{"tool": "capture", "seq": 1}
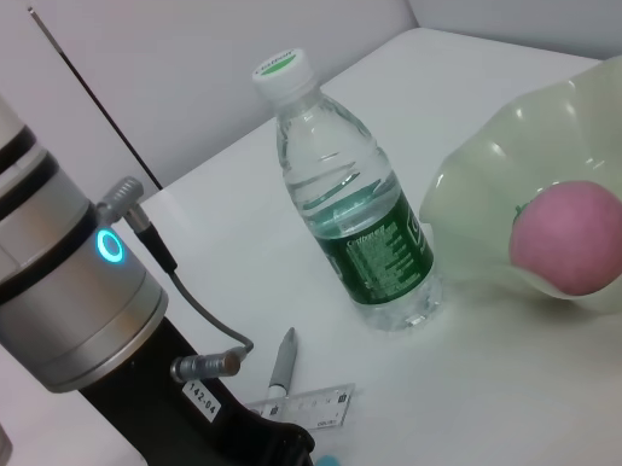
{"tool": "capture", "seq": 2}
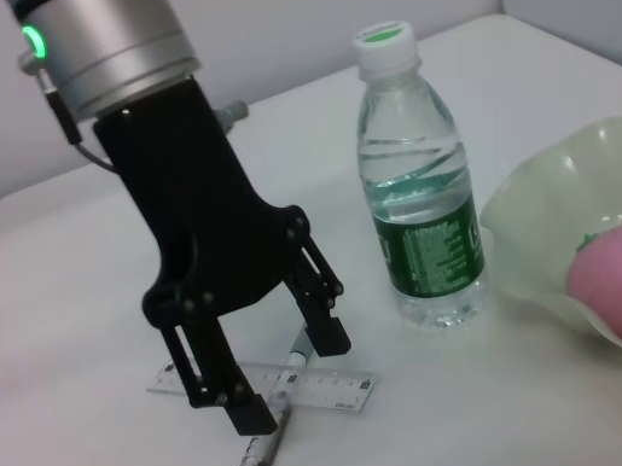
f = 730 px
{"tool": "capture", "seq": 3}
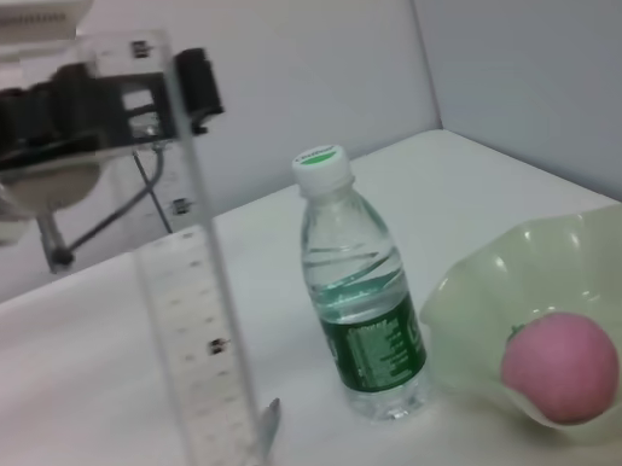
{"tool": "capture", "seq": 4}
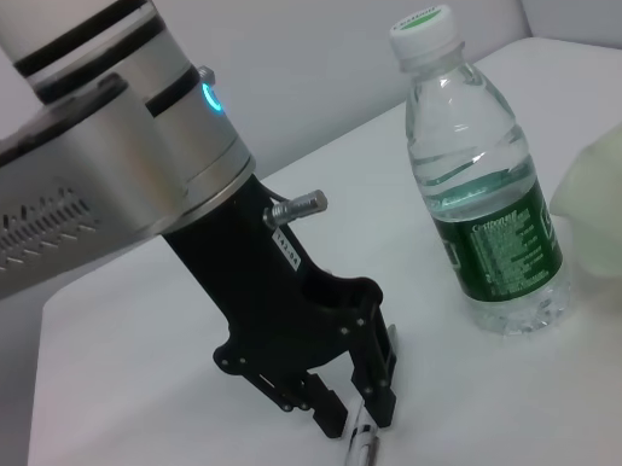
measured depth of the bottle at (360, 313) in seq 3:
42.7 centimeters.
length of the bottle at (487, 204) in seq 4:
17.9 centimeters.
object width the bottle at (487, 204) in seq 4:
5.8 centimeters.
